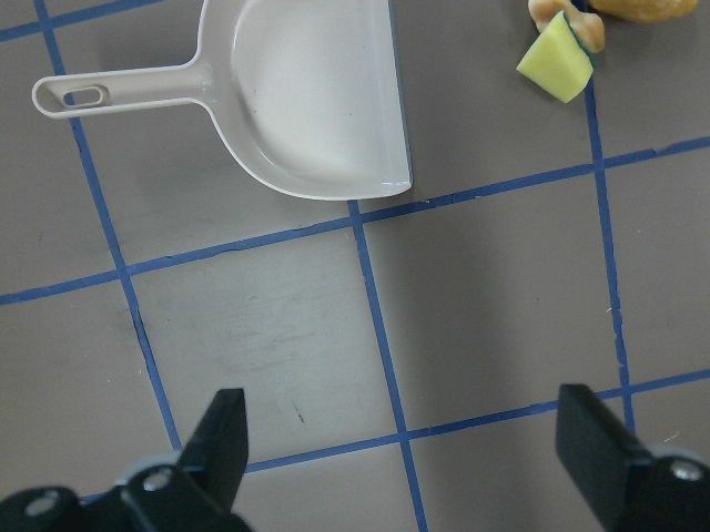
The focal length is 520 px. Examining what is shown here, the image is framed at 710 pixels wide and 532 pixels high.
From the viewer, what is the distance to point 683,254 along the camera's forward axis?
1.688ft

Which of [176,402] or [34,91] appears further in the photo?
[176,402]

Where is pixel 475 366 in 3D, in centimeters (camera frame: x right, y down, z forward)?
(11.5, 10.6, 53.9)

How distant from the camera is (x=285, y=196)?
1.660ft

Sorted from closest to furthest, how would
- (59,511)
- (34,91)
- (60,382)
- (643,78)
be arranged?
(59,511), (34,91), (643,78), (60,382)

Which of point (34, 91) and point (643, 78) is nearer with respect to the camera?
point (34, 91)

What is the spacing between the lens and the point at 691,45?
47.8 cm

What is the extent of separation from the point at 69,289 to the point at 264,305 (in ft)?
0.651

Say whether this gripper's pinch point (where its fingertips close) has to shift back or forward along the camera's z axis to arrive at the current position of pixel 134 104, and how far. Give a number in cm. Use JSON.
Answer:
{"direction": "forward", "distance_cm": 24.9}

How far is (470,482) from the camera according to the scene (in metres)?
0.565

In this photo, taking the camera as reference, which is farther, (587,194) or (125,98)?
(587,194)

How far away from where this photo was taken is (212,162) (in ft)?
1.641

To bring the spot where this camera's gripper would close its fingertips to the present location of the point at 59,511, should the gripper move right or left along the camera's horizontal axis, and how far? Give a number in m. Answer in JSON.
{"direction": "left", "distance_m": 0.063}

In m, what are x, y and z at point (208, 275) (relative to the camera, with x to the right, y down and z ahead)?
(-0.157, 0.011, 0.522)

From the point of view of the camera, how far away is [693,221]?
50.8 cm

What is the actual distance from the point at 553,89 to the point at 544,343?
248 mm

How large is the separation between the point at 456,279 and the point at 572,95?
0.200 metres

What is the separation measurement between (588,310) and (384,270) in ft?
0.693

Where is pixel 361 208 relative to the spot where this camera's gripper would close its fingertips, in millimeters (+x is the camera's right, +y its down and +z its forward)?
(-14, -93, 349)

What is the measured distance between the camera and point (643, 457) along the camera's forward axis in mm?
108

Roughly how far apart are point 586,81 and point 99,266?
493mm

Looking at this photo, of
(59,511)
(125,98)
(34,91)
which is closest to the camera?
(59,511)

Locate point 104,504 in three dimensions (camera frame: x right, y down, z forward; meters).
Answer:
(-0.048, 0.045, 0.097)

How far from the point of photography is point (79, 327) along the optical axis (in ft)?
1.749

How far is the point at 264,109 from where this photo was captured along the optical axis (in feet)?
1.597

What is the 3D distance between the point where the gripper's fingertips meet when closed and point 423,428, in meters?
0.420

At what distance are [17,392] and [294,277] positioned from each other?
1.059 feet
